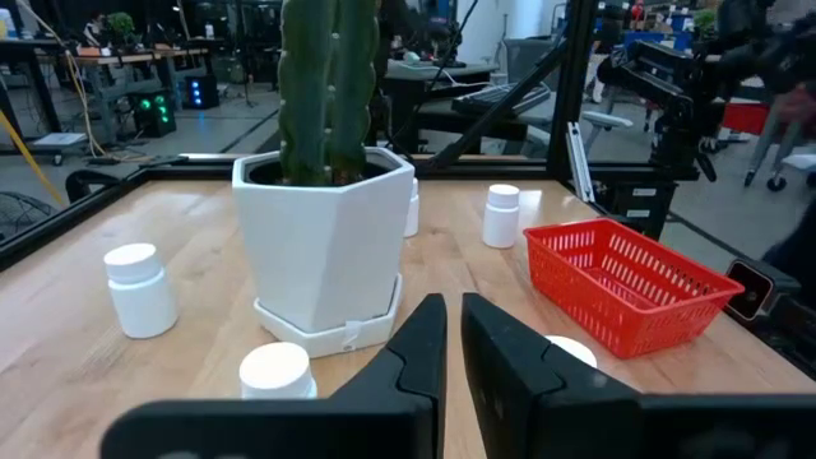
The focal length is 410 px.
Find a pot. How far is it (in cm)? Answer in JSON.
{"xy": [325, 242], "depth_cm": 27.8}
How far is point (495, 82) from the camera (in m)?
1.554
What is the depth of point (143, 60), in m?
3.503
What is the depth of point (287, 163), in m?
0.298
